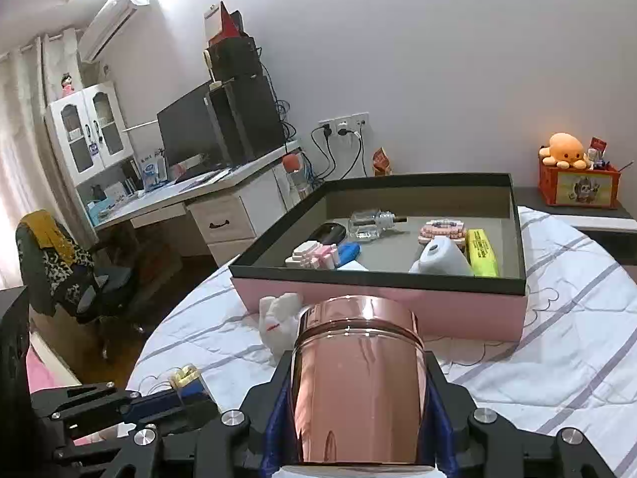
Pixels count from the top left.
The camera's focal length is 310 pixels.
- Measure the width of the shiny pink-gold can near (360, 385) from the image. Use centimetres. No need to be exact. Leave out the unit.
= 4
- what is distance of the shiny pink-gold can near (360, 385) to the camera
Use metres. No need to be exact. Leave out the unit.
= 0.08
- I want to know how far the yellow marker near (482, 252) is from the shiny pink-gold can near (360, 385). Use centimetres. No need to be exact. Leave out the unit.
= 24
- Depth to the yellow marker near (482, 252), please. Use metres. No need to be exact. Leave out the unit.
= 0.28
